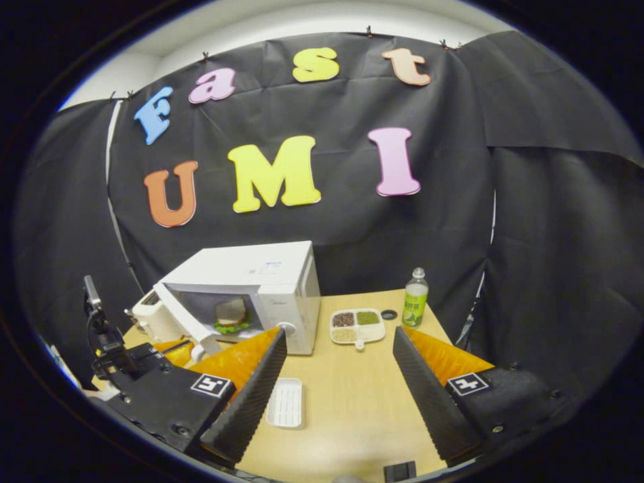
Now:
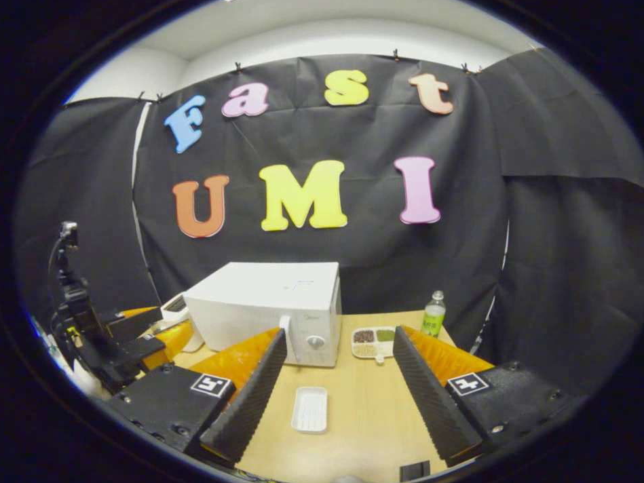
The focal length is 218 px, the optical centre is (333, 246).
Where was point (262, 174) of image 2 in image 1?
[230, 155]
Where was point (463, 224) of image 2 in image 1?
[447, 196]
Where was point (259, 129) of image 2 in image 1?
[226, 112]
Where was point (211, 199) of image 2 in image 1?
[181, 186]
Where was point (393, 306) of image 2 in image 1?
[374, 285]
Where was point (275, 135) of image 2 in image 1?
[242, 116]
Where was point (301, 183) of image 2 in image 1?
[271, 161]
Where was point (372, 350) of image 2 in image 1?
[351, 335]
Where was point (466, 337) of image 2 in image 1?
[456, 316]
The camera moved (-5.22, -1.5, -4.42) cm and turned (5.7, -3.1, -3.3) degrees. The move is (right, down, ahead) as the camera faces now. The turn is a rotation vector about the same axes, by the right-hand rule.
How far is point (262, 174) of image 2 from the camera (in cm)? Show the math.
Same point in image 1: (230, 155)
Lens distortion: too large to triangulate
Depth: about 84.4 cm
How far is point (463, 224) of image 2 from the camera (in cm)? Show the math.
Same point in image 1: (447, 196)
Lens distortion: too large to triangulate
Depth: about 82.8 cm
